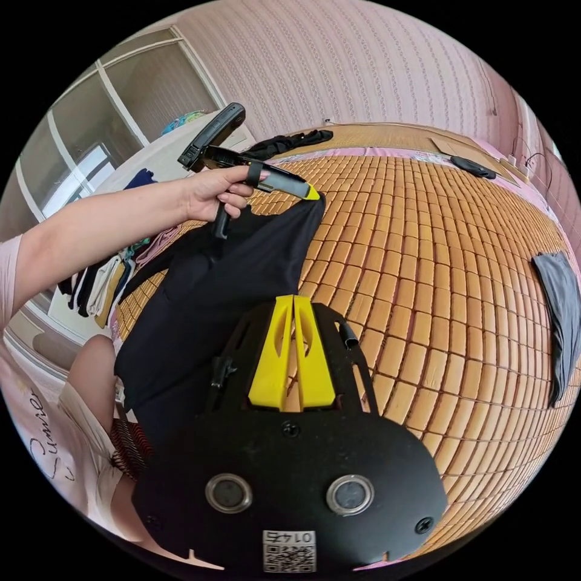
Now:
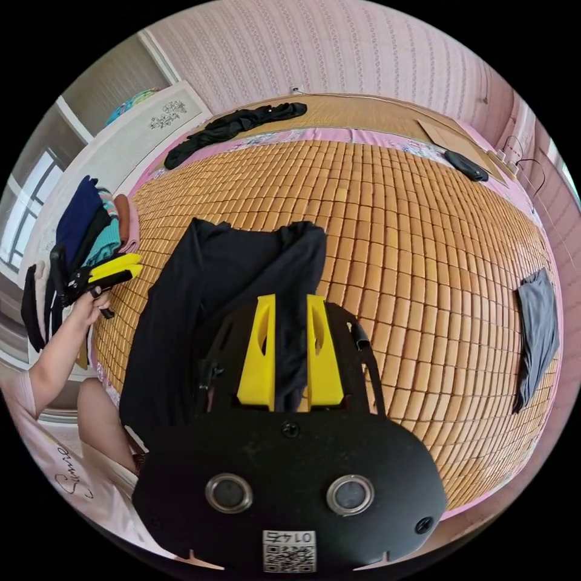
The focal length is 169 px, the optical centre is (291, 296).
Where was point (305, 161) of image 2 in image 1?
[322, 169]
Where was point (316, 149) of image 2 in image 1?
[333, 162]
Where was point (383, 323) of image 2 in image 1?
[370, 273]
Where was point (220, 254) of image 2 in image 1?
[240, 231]
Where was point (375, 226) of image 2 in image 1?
[370, 205]
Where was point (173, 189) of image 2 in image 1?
hidden
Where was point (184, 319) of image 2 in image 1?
[198, 273]
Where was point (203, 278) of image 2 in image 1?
[222, 247]
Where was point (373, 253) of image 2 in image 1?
[365, 222]
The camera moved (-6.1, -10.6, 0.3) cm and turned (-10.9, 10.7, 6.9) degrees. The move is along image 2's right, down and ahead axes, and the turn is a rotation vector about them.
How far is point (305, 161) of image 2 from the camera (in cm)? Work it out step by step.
Match in image 1: (322, 169)
Lens distortion: too large to triangulate
Estimated depth ≈ 31.1 cm
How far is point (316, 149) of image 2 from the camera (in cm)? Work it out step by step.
Match in image 1: (333, 162)
Lens distortion: too large to triangulate
Estimated depth ≈ 32.2 cm
